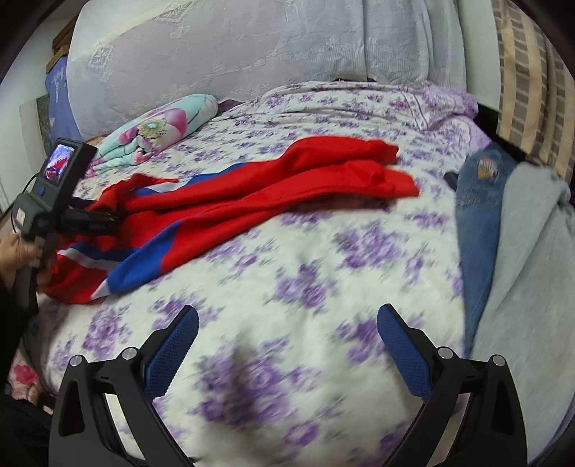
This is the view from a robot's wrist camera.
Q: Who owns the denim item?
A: Can't tell from the photo.
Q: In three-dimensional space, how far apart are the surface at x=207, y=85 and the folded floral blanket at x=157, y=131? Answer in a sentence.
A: The real-world distance between the surface at x=207, y=85 and the folded floral blanket at x=157, y=131 is approximately 15.8 inches.
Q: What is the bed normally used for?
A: Sleeping or resting.
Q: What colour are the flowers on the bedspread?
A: The flowers on the bedspread are purple.
